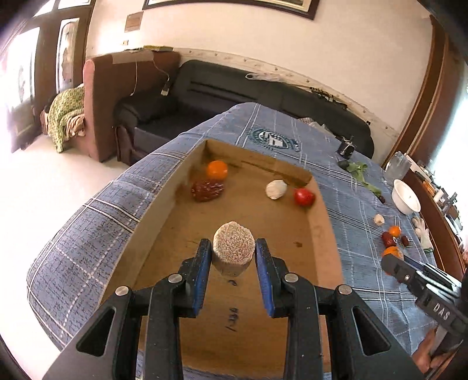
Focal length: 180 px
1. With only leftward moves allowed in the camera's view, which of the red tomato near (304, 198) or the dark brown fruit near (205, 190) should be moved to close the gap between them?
the red tomato
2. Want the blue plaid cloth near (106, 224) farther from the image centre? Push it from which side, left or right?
right
